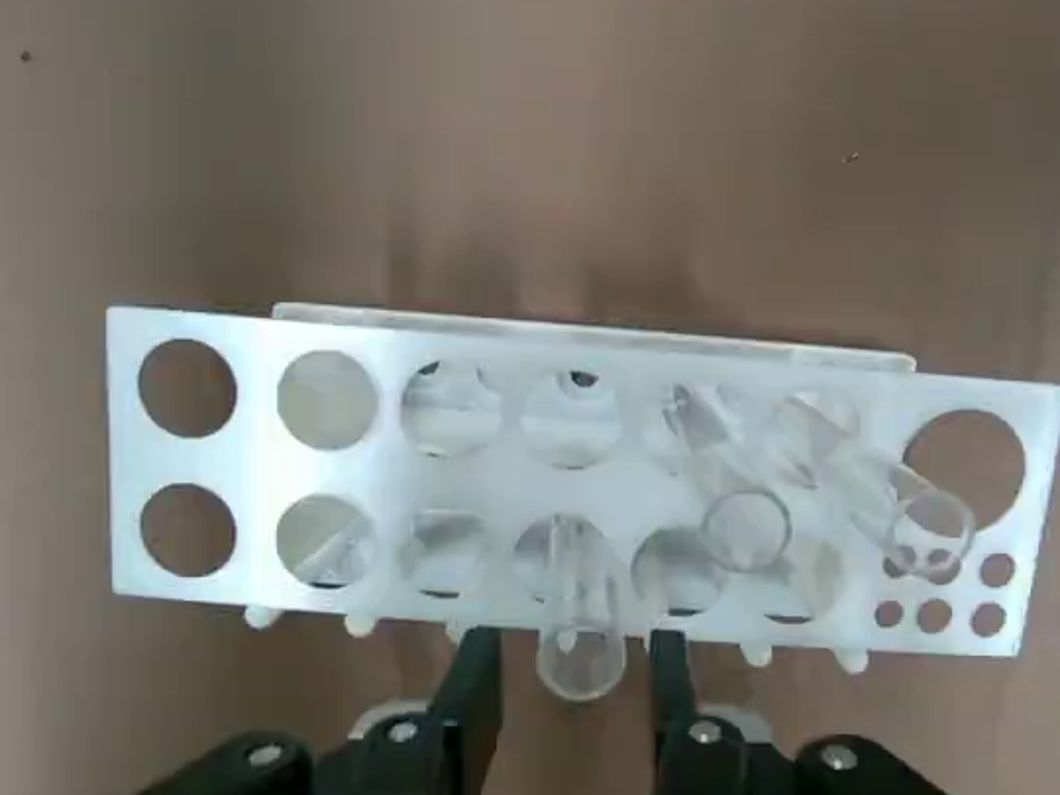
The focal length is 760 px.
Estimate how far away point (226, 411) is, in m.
0.272
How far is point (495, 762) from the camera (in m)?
0.297
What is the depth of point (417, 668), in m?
0.289
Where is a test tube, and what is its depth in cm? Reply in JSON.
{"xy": [582, 656], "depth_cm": 15.4}
